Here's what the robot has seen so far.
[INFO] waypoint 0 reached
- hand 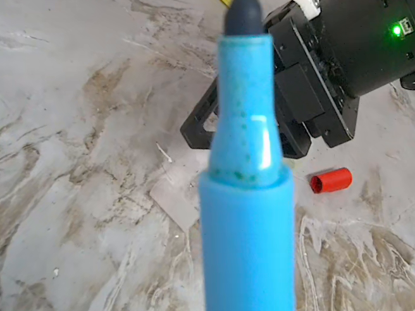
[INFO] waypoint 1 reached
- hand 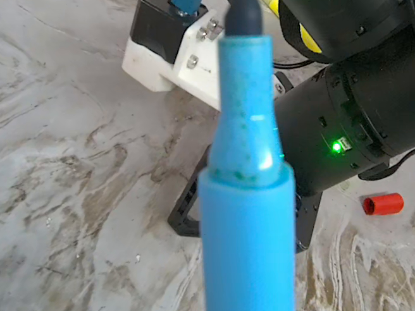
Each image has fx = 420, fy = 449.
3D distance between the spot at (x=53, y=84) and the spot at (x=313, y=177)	217 mm
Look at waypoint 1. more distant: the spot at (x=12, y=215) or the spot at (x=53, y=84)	the spot at (x=53, y=84)
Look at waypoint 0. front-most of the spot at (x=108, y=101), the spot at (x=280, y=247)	the spot at (x=280, y=247)
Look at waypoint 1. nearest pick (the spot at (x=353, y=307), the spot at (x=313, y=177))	the spot at (x=313, y=177)
